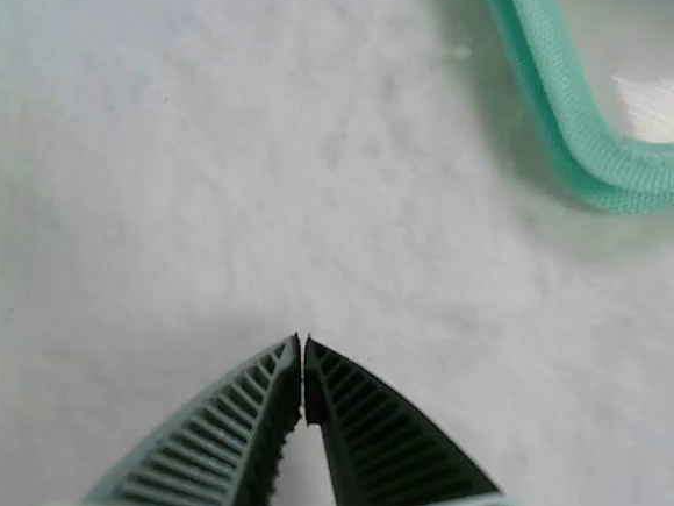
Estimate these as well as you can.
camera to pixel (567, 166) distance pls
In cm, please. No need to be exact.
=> Depth: 18 cm.
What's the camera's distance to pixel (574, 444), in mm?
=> 173 mm, roughly.
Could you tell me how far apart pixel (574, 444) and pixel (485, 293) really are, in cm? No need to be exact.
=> Close to 6 cm.
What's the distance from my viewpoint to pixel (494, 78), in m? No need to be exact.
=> Somewhere near 0.19 m.
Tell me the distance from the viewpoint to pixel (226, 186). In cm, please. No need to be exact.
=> 18 cm from the camera.
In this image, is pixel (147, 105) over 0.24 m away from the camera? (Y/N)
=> N.
